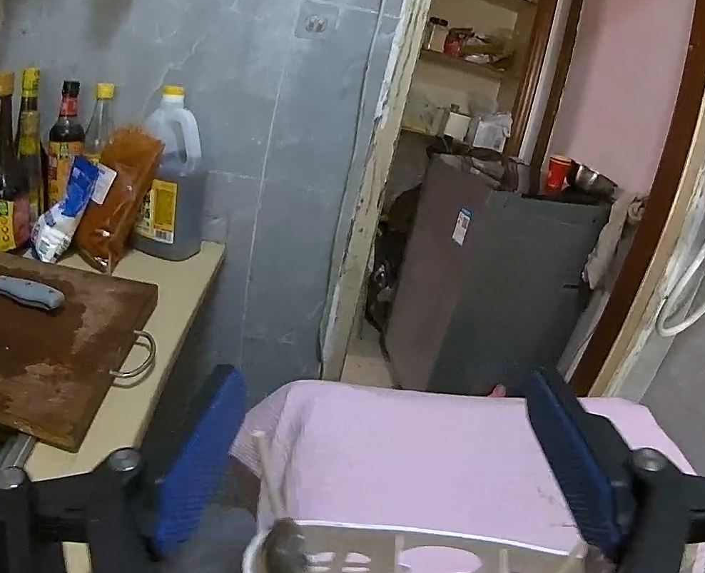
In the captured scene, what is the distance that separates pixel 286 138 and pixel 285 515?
1.749ft

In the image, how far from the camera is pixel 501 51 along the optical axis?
1.762 metres

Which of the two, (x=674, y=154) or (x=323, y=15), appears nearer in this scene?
(x=323, y=15)

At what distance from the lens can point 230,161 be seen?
66.0cm

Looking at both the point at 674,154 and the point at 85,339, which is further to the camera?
the point at 674,154

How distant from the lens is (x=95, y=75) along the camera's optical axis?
1.868 feet

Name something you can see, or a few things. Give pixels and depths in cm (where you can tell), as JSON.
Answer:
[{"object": "pink cloth", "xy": [407, 449], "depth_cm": 39.6}, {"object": "wooden cutting board", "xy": [10, 341]}, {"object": "doorway", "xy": [536, 113], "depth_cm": 175.0}, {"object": "metal ladle", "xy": [283, 562], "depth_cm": 16.0}, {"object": "grey cabinet", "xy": [488, 270], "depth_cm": 118.8}]

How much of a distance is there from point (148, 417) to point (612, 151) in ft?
4.958

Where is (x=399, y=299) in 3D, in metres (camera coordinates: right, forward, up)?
(0.180, 1.671, -0.050)

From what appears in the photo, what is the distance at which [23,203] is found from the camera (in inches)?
19.66

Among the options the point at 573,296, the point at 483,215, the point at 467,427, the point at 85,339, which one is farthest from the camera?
the point at 573,296

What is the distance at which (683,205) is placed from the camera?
76.6cm

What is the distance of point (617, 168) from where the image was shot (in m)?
1.228

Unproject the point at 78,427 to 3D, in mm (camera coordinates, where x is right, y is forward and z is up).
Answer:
(-225, 296, -118)

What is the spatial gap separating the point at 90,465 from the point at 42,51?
2.210ft

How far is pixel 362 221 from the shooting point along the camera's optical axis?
73.2cm

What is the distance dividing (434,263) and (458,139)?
0.776 meters

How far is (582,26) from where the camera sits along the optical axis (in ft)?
4.679
